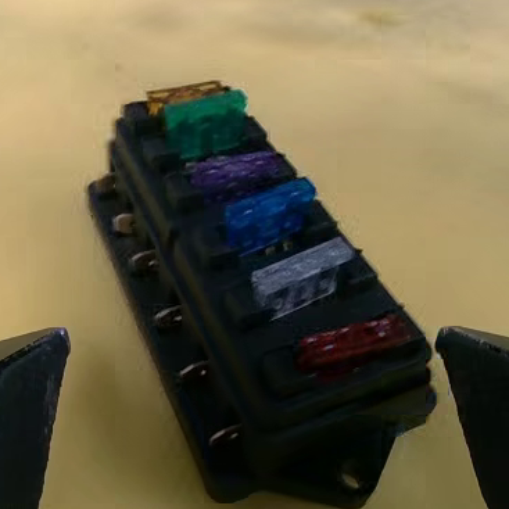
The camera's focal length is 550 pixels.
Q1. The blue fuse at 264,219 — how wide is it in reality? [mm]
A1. 11 millimeters.

